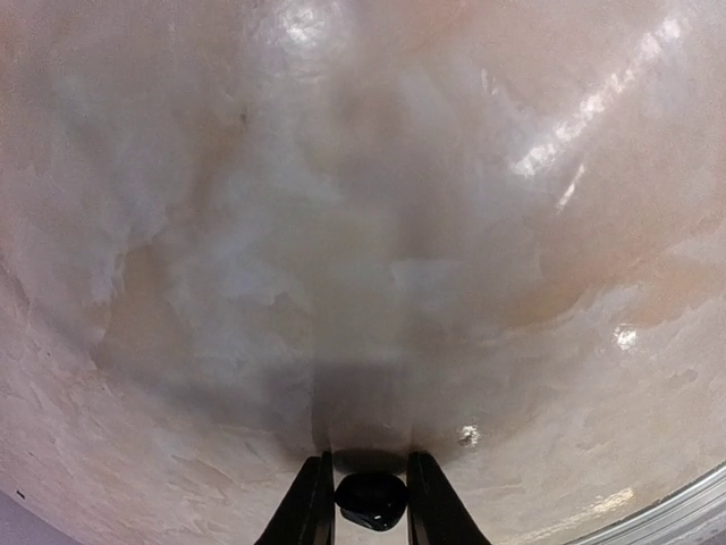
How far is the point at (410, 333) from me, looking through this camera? 0.069m.
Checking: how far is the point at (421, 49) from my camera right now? 0.044m.
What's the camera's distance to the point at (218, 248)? 0.063m.
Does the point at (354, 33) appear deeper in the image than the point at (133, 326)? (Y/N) N.
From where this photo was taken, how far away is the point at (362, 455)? 0.093m.
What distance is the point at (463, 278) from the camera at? 0.062m.
